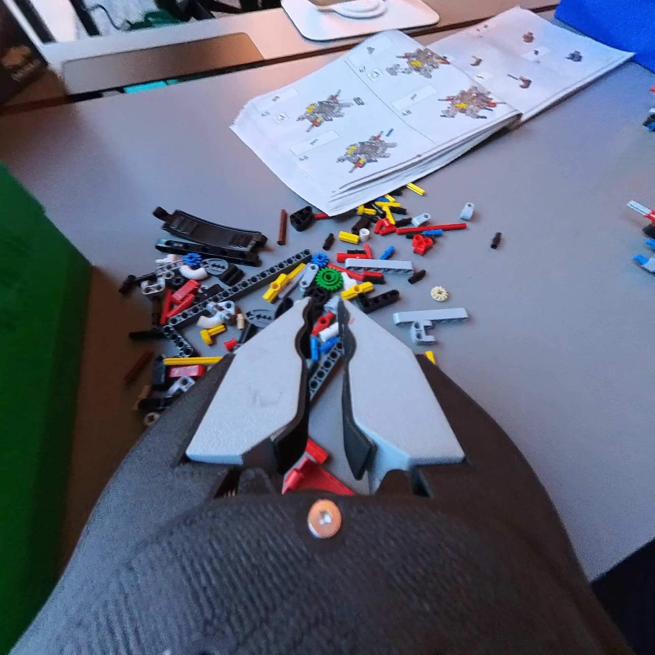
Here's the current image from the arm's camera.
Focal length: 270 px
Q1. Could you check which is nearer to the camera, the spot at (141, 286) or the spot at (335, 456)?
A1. The closer one is the spot at (335, 456).

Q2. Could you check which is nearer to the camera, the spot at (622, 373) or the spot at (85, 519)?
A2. The closer one is the spot at (85, 519).

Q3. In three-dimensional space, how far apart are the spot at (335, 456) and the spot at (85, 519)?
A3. Roughly 14.2 centimeters in a straight line.

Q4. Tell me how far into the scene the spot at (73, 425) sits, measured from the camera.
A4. Its depth is about 17.1 centimeters.

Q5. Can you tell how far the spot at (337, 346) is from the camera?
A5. It's roughly 19.1 centimeters from the lens.

